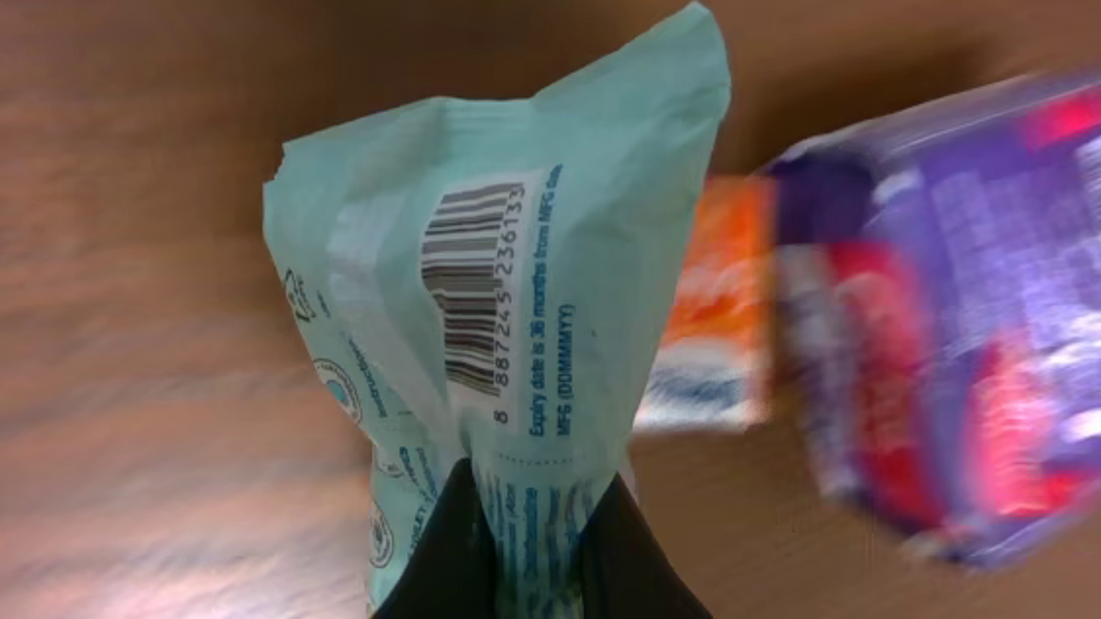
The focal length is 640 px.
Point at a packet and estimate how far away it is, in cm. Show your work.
Location: (966, 206)
Opposite edges: (956, 96), (998, 562)
Size in pixels = √((998 − 956)² + (562 − 96)²) = 468 px
True size ≈ 14.0 cm
Depth = focal length × true size / size in pixels = 640 × 14.0 / 468 = 19.1 cm
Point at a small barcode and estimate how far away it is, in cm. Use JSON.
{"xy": [471, 234], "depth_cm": 8.4}
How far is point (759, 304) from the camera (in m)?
0.185
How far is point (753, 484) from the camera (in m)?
0.222
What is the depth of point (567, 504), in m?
0.072
